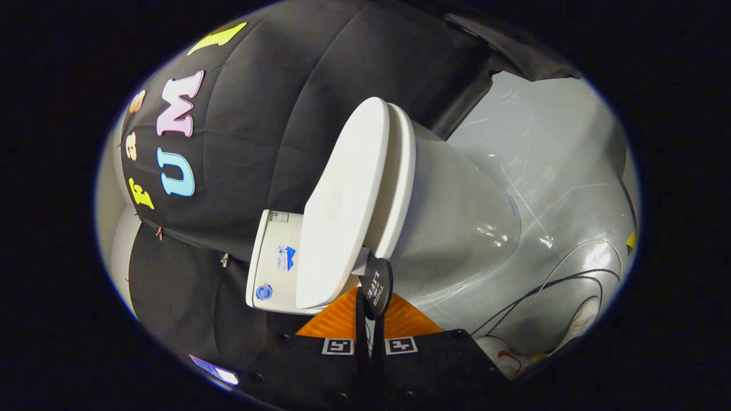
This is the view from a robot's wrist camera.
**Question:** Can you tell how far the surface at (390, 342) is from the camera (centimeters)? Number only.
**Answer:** 6.5

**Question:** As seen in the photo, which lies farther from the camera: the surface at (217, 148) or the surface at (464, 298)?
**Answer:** surface at (217, 148)

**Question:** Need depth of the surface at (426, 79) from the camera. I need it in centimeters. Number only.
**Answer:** 46.9

